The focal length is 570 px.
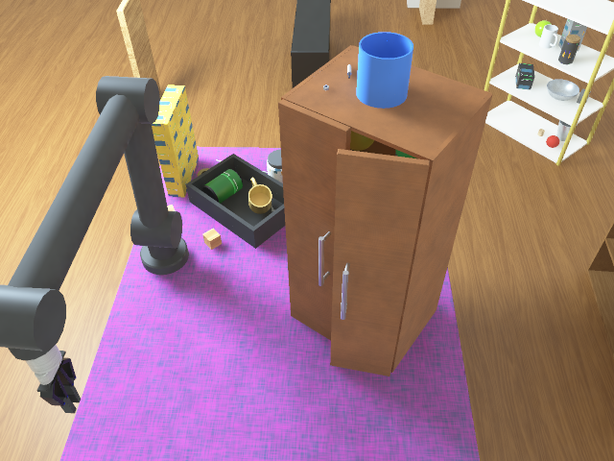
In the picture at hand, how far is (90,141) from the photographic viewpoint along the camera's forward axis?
1.16m

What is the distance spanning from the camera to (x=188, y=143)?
1814 millimetres

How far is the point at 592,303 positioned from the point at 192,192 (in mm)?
1675

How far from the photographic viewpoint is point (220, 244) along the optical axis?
1.67 m

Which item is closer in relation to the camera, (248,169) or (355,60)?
(355,60)

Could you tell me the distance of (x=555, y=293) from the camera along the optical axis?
234.7 centimetres

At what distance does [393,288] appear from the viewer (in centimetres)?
111.9

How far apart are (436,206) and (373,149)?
0.21 m

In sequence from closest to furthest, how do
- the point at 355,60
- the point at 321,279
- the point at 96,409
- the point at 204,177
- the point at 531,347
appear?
the point at 355,60 < the point at 321,279 < the point at 96,409 < the point at 204,177 < the point at 531,347

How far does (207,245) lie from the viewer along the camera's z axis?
1.66 m

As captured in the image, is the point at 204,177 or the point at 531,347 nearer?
the point at 204,177

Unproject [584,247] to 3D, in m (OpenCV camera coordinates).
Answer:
(1.238, 0.075, 2.518)

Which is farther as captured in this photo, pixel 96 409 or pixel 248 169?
pixel 248 169

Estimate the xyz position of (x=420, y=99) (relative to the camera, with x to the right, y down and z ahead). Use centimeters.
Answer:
(20.3, -23.4, 100.8)

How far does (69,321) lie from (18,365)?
0.792 ft

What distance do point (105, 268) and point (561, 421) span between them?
6.258 ft

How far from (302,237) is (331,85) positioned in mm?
341

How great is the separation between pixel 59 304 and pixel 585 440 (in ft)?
5.82

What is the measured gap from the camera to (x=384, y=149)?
46.15 inches

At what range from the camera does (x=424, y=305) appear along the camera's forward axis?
1340mm

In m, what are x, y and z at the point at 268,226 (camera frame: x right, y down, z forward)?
(-0.113, -0.013, 1.647)

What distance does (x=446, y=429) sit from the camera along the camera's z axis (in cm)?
127.4

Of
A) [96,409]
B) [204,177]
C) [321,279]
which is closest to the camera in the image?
[321,279]
